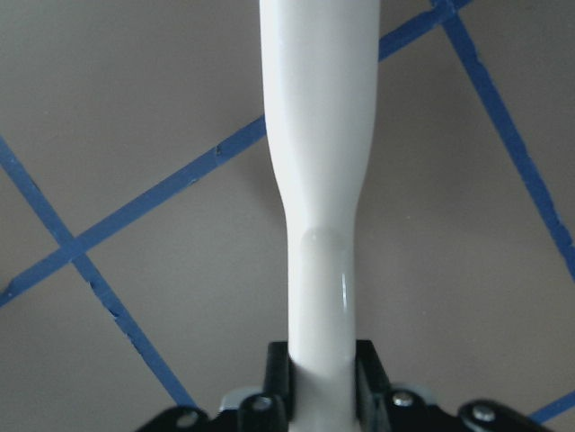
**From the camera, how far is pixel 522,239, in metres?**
I'd estimate 0.233 metres.

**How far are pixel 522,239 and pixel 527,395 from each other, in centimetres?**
Looks like 9.8 centimetres.

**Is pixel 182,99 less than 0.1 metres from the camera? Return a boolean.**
false

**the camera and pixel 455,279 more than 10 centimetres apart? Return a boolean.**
true

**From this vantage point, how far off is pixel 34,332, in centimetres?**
About 24.3 centimetres from the camera.

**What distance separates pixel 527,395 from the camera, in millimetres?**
Roughly 250 millimetres.

